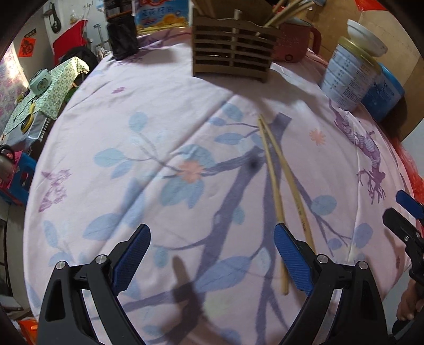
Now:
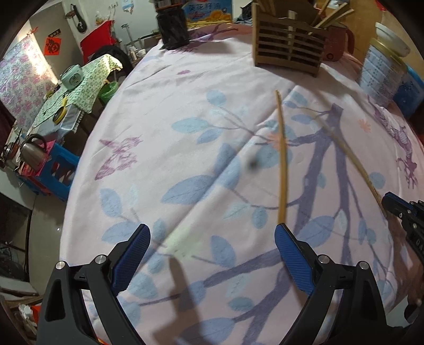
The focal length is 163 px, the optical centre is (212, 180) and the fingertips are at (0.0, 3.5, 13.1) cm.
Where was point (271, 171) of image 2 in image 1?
[175, 208]
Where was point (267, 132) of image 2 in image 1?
[179, 161]
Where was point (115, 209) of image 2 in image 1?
[53, 240]
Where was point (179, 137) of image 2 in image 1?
[97, 171]
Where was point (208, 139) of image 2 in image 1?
[119, 173]
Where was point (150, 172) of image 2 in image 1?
[76, 207]
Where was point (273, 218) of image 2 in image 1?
[175, 258]
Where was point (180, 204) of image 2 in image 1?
[96, 240]
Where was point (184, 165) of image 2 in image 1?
[99, 202]
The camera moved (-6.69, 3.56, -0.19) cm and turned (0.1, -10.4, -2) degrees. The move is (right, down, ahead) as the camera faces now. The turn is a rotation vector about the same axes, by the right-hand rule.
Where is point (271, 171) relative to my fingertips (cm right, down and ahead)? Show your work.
In image 1: (175, 208)
Lens distortion: small
Without the rotation = (175, 208) rotated by (-0.1, 10.4, 2) degrees = (204, 207)
Disparity in x = 204 − 271 = -67 px
Pixels from centre = 204 − 212 = -8 px
Depth = (focal length × move right − pixels from centre × move ahead) ÷ disparity = (163 × (-6.69) − (-8) × (-0.19)) ÷ (-67) = (-1090.47 − 1.52) ÷ (-67) = -1091.99 ÷ (-67) = 16.3 cm
Right of the camera ≈ 6.1 cm
Down from the camera ≈ -1.0 cm
Offset = (right, down, depth) − fingertips = (6.1, -1.0, 16.3) − (0.0, 3.5, 13.1) = (6.1, -4.5, 3.2) cm
Between the fingers? no
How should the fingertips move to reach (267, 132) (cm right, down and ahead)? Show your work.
In image 1: (179, 161)
Lens distortion: too large to triangulate
Estimated depth ≈ 18.0 cm
Right of the camera ≈ 6.4 cm
Down from the camera ≈ -5.7 cm
Offset = (right, down, depth) − fingertips = (6.4, -5.7, 18.0) − (0.0, 3.5, 13.1) = (6.4, -9.2, 4.9) cm
Between the fingers? no
